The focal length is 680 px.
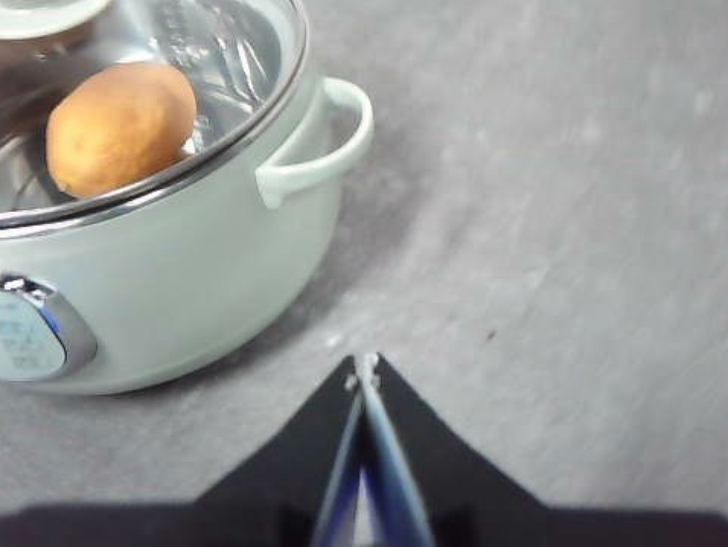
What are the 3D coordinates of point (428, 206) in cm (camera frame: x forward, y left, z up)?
(44.1, -4.2, 4.3)

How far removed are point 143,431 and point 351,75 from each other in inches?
12.46

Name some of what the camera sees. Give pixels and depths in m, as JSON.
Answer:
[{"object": "orange-brown potato", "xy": [121, 127], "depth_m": 0.358}, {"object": "pot", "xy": [169, 258], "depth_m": 0.289}, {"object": "lid", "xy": [76, 76], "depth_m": 0.405}]

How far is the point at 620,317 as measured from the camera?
1.231 feet

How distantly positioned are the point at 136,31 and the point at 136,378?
20.8 cm

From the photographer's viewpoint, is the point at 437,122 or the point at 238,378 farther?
the point at 437,122

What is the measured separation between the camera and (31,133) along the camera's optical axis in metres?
0.406

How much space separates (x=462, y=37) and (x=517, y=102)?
0.097m

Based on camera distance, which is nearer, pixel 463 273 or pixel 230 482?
pixel 230 482

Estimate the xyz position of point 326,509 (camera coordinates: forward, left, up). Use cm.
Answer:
(8.6, 0.5, -2.9)

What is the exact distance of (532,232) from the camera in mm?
419

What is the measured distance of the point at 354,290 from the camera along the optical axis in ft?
1.318

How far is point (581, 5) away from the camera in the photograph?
57.4 cm

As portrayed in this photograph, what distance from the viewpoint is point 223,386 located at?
14.46 inches

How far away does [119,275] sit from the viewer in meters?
0.282

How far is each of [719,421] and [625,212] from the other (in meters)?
0.140

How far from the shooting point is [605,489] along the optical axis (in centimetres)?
31.8

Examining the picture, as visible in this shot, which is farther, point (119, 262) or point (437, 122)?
point (437, 122)
